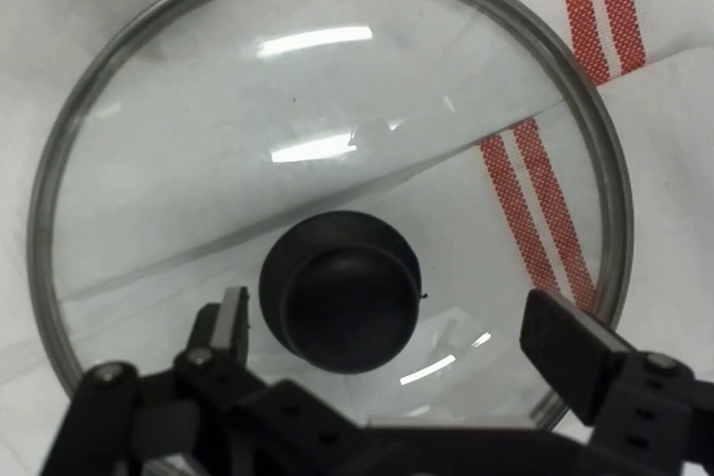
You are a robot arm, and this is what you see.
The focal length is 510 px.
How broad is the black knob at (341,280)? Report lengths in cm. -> Just about 5.9 cm.
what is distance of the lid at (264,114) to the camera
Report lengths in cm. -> I'd say 20.8 cm.
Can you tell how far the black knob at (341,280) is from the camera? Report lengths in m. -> Close to 0.170 m.
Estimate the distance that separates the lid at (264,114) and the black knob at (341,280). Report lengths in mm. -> Around 81 mm, point to point.
